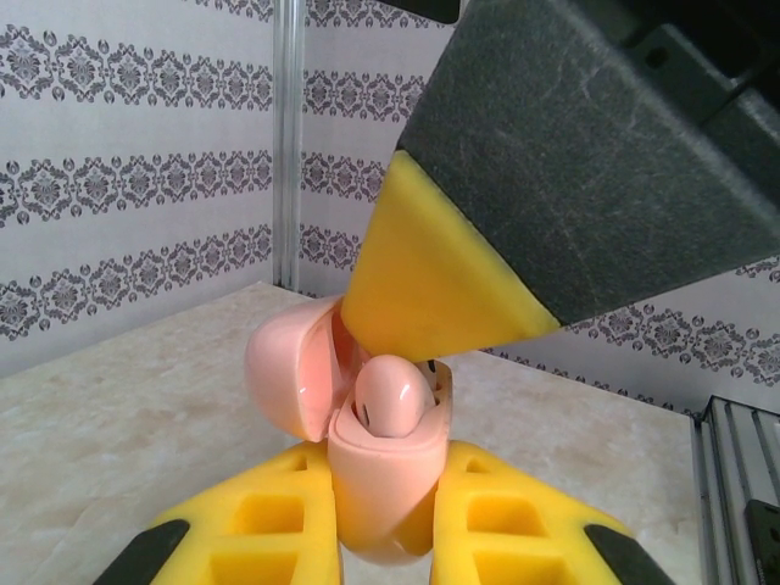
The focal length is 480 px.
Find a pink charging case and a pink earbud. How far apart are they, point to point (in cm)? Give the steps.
Pink charging case: pixel (380, 489), depth ≈ 7.9 cm
Pink earbud: pixel (393, 395), depth ≈ 8.1 cm
Difference in the image plane ≈ 1.5 cm
Depth difference = 8.1 − 7.9 = 0.2 cm
Straight-line distance = √(difference in the image plane² + depth difference²) = √(1.5² + 0.2²) = 1.5 cm
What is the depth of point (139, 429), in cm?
48.4
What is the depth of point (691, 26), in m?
0.07
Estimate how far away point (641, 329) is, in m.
0.66
